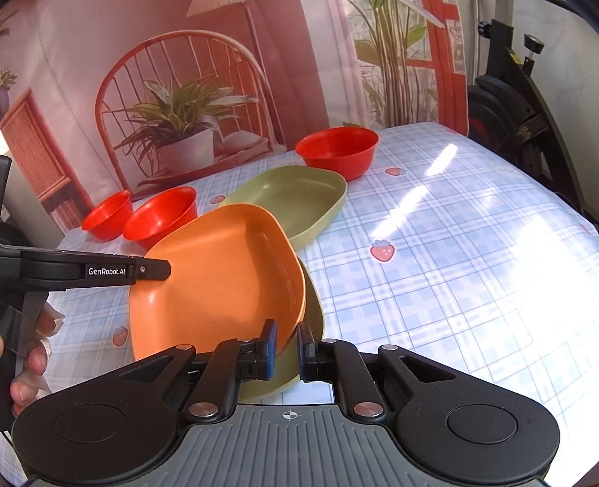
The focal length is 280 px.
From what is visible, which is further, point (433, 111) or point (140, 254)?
point (433, 111)

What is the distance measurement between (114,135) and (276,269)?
1.975 feet

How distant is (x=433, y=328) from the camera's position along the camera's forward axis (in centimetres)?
19.7

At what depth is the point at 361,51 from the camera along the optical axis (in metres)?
0.466

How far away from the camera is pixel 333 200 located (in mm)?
327

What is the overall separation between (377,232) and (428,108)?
497 millimetres

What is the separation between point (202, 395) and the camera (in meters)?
0.061

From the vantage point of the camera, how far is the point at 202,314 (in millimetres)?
196

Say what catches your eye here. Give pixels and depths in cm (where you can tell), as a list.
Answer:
- tablecloth (467, 262): 22.9 cm
- table (449, 262): 23.6 cm
- green plate (312, 314)

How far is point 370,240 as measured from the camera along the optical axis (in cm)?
28.3

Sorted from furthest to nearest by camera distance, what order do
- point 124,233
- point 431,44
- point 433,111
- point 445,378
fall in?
1. point 433,111
2. point 431,44
3. point 124,233
4. point 445,378

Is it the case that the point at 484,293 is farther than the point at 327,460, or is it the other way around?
the point at 484,293

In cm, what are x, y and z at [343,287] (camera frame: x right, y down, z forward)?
(5.1, 2.4, 25.1)

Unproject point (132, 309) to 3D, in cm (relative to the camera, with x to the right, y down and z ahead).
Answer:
(-12.1, 3.8, 19.3)

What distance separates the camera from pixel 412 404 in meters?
0.055

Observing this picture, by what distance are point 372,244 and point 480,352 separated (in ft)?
0.501

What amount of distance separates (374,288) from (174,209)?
12.29 inches

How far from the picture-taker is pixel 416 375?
0.074 metres
